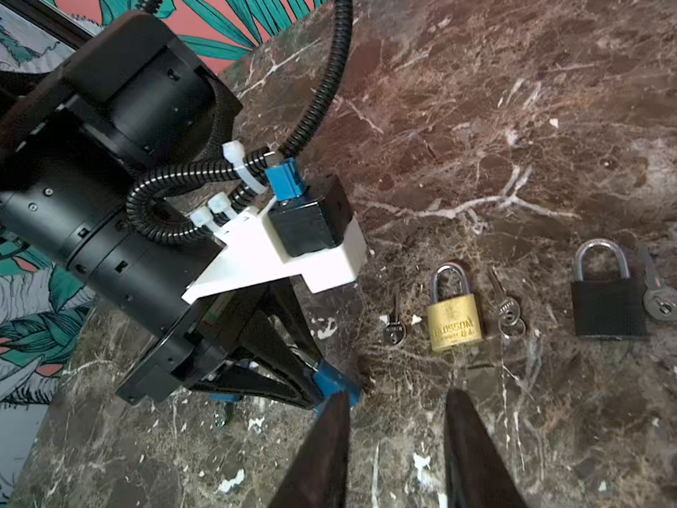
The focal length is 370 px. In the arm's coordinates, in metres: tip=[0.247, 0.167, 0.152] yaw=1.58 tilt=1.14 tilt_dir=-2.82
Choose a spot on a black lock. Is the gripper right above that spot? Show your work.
Black lock: at (609, 307)
Spot straight below the gripper: (541, 431)
Gap right in the picture ≈ 0.048 m
Gap up in the picture ≈ 0.050 m
Picture right, in the arm's axes = (cos(yaw), sin(yaw)) = (cos(1.58), sin(1.58)) = (-0.009, 1.000)
Picture up, in the arm's axes = (-sin(yaw), cos(yaw)) = (-1.000, -0.009)
Move = gap right · picture right + gap up · picture up = 0.048 · (-0.009, 1.000) + 0.050 · (-1.000, -0.009) = (-0.050, 0.048) m
New position = tip + move = (0.247, 0.167) + (-0.050, 0.048) = (0.197, 0.215) m
Length of the move = √((-0.050)² + 0.048²) = 0.069 m
Lined up (within 0.02 m)? 0.069 ≥ 0.02, so no
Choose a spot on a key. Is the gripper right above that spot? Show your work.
Key: at (663, 300)
Spot straight below the gripper: (541, 431)
Gap right in the picture ≈ 0.072 m
Gap up in the picture ≈ 0.050 m
Picture right, in the arm's axes = (cos(yaw), sin(yaw)) = (cos(1.58), sin(1.58)) = (-0.009, 1.000)
Picture up, in the arm's axes = (-sin(yaw), cos(yaw)) = (-1.000, -0.009)
Move = gap right · picture right + gap up · picture up = 0.072 · (-0.009, 1.000) + 0.050 · (-1.000, -0.009) = (-0.051, 0.072) m
New position = tip + move = (0.247, 0.167) + (-0.051, 0.072) = (0.196, 0.239) m
Length of the move = √((-0.051)² + 0.072²) = 0.088 m
Lined up (within 0.02 m)? 0.088 ≥ 0.02, so no
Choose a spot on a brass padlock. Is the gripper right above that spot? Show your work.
Brass padlock: at (453, 318)
Spot straight below the gripper: (541, 431)
Gap right in the picture ≈ -0.039 m
Gap up in the picture ≈ 0.059 m
Picture right, in the arm's axes = (cos(yaw), sin(yaw)) = (cos(1.58), sin(1.58)) = (-0.009, 1.000)
Picture up, in the arm's axes = (-sin(yaw), cos(yaw)) = (-1.000, -0.009)
Move = gap right · picture right + gap up · picture up = -0.039 · (-0.009, 1.000) + 0.059 · (-1.000, -0.009) = (-0.059, -0.040) m
New position = tip + move = (0.247, 0.167) + (-0.059, -0.040) = (0.188, 0.127) m
Length of the move = √((-0.059)² + (-0.040)²) = 0.071 m
Lined up (within 0.02 m)? 0.071 ≥ 0.02, so no
